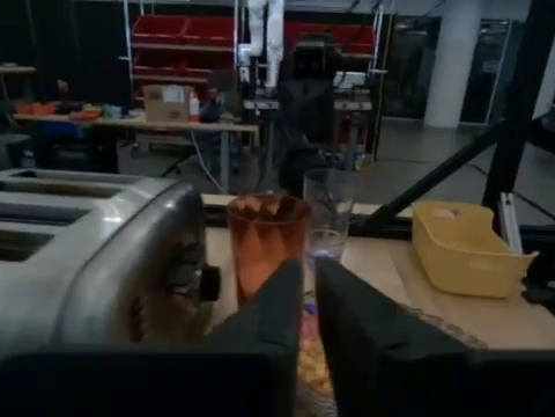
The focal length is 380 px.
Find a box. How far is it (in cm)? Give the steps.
Position in the image: (165, 97)
Endpoints: (145, 103), (189, 103)
Size in the image = 189 - 145 = 44 px
Physical size: about 33.4 cm
Depth = focal length * physical size / size in the image = 380 * 33.4 / 44 = 288.5 cm
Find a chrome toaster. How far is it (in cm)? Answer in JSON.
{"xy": [58, 254], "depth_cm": 24.5}
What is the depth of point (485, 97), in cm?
536.3
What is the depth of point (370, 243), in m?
0.710
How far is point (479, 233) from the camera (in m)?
0.688
